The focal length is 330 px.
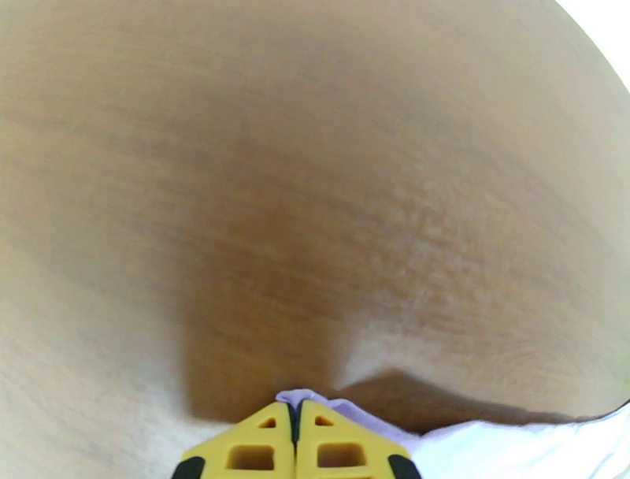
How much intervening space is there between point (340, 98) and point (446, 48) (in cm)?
4.4

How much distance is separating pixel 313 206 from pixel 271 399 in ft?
0.188

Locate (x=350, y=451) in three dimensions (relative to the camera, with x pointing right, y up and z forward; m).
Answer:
(0.011, -0.047, 0.065)

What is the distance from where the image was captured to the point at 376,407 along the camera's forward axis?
0.096 meters

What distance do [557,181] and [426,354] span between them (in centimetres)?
8.4

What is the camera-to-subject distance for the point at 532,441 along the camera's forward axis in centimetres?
11.3

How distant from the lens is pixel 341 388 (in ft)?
0.308

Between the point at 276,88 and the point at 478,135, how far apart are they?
0.064m

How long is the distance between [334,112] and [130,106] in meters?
0.057

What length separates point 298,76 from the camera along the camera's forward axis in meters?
0.081

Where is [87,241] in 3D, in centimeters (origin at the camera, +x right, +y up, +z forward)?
(-6.1, 0.2, 7.9)

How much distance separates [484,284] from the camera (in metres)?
0.096

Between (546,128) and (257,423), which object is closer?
(257,423)

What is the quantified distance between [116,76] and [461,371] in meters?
0.145

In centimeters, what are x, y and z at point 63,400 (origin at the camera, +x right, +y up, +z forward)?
(-8.5, -5.4, 8.3)

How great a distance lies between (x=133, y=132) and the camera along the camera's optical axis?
0.077 metres

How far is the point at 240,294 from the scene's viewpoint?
0.086m

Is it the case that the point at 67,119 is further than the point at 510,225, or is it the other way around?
the point at 510,225

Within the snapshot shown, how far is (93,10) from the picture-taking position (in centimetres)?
6.8

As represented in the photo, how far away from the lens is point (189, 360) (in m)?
0.087
